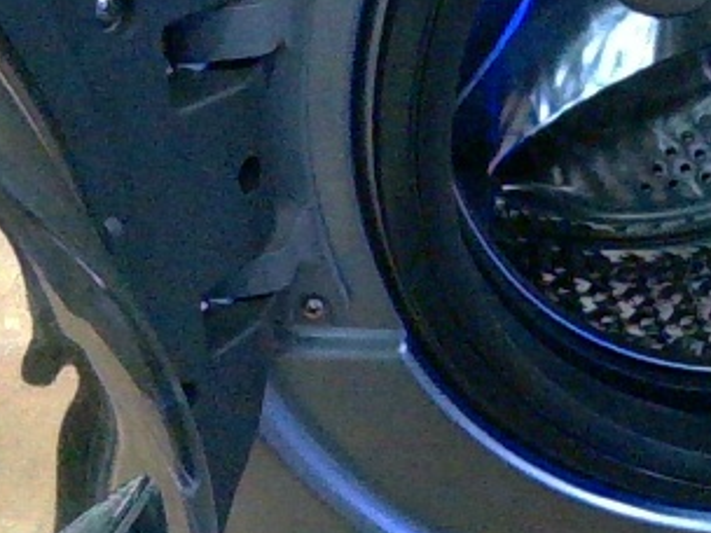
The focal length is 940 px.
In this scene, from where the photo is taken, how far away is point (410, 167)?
347mm

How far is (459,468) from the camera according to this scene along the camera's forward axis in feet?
1.365

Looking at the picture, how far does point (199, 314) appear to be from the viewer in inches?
11.79

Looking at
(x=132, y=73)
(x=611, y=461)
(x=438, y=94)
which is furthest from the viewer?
(x=611, y=461)

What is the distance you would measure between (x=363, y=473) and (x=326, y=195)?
0.135 metres

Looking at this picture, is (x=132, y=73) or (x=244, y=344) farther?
(x=244, y=344)

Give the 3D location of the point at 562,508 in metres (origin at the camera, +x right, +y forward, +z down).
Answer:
(0.097, 0.421, 0.113)

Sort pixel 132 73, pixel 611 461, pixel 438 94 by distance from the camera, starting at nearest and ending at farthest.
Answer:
1. pixel 132 73
2. pixel 438 94
3. pixel 611 461

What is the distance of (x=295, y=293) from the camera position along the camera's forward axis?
37.8 centimetres

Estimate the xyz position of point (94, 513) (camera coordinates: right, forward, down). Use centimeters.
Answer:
(-2.5, 9.1, 2.4)

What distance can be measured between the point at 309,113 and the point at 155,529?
252 mm

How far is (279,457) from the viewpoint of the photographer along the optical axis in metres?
0.403

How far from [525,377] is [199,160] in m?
0.195

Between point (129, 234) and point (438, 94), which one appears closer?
point (129, 234)

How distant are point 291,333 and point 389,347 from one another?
41mm

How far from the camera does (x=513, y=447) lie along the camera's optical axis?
1.371 ft

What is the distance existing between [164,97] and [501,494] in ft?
0.816

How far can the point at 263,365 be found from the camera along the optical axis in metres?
0.357

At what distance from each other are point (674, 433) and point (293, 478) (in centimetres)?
18.7

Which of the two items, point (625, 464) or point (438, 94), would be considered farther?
point (625, 464)

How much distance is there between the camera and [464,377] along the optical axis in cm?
40.0

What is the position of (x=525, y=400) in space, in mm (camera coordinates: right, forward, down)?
(77, 414, 61)

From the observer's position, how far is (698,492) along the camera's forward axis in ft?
1.407
